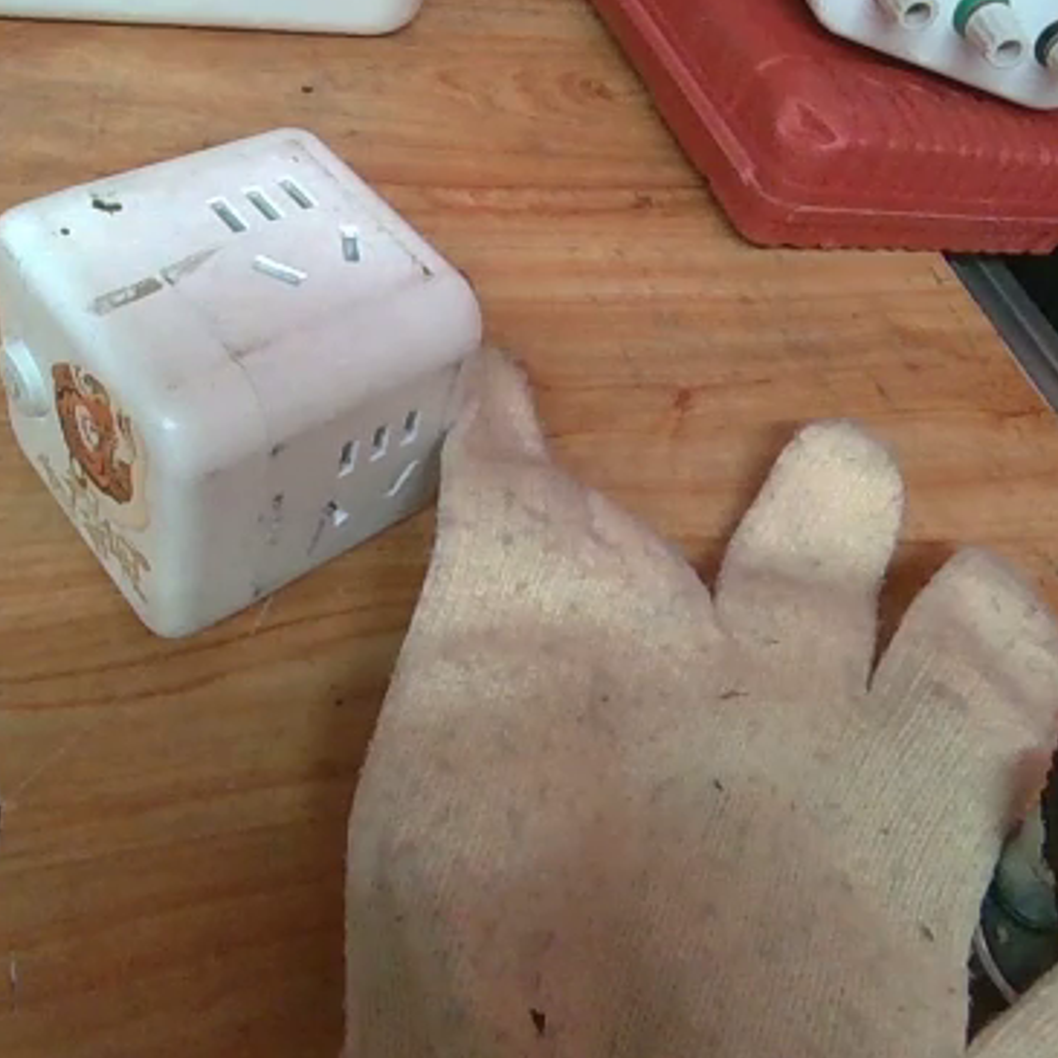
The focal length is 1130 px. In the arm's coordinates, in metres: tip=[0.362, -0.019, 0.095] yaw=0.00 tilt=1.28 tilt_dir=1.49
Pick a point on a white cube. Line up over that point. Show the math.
White cube: at (236, 343)
Going straight down, the gripper lands at: (402, 984)
Gap right in the image ≈ -0.034 m
Gap up in the image ≈ 0.070 m
Image right, in the arm's axes = (cos(yaw), sin(yaw)) = (cos(0.00), sin(0.00)) = (1.000, 0.000)
Image up, in the arm's axes = (-sin(yaw), cos(yaw)) = (0.000, 1.000)
Move = gap right × image right + gap up × image up = -0.034 × (1.000, 0.000) + 0.070 × (0.000, 1.000) = (-0.034, 0.070) m
New position = tip + move = (0.362, -0.019) + (-0.034, 0.070) = (0.328, 0.051) m
Distance to move = √((-0.034)² + 0.070²) = 0.078 m
Already lined up (within 0.02 m)? 0.078 ≥ 0.02, so no
